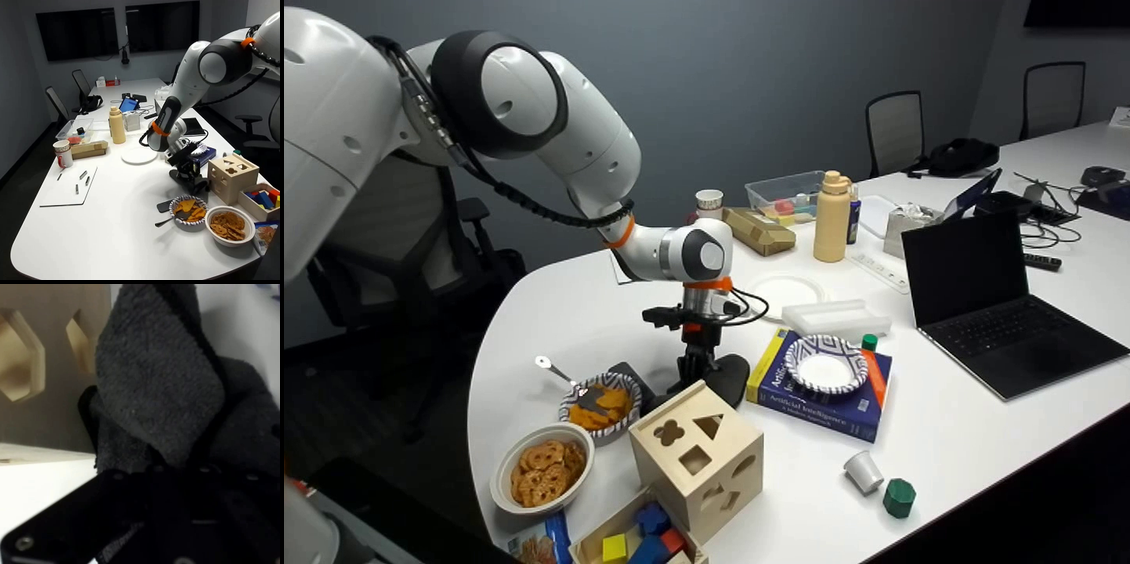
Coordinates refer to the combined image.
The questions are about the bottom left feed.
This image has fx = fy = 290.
Range to the towel near <159, 369>? Measure in cm.
Approximately 13.2 centimetres
Which of point <253, 389> and point <103, 378> is at the front, depth-wise?
Point <103, 378>
Point <2, 396> or point <133, 469>: which one is nearer the camera?
Point <2, 396>
Give the depth of point <78, 315> relative to the camera. Measure in cm.
Approximately 18.0 centimetres
Which one is deeper in the image, point <85, 316> or point <54, 497>?
Point <54, 497>
